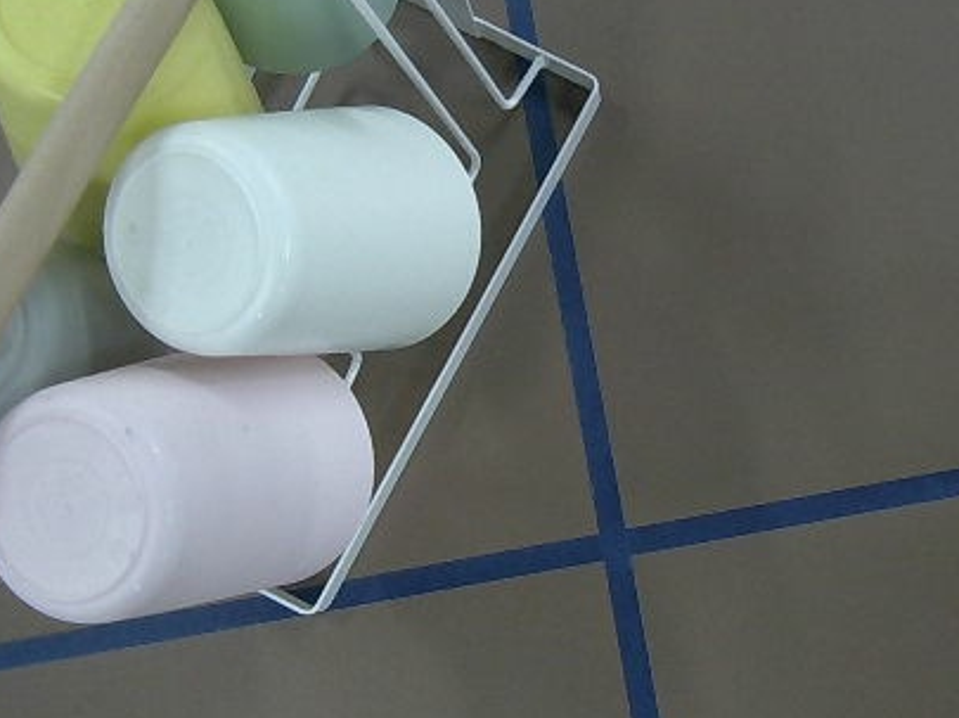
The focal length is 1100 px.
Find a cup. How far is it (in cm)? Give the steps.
Position in the image: (169, 484)
Endpoints: (148, 363), (202, 601)
Size in pixels = √((202 - 148)² + (601 - 363)²) = 244 px
Real size ≈ 6.1 cm
Distance from the camera = focal length · real size / size in pixels = 1100 · 6.1 / 244 = 27.5 cm
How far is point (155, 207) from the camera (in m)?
0.269
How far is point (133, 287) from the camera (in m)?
0.274
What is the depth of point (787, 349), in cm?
41.5
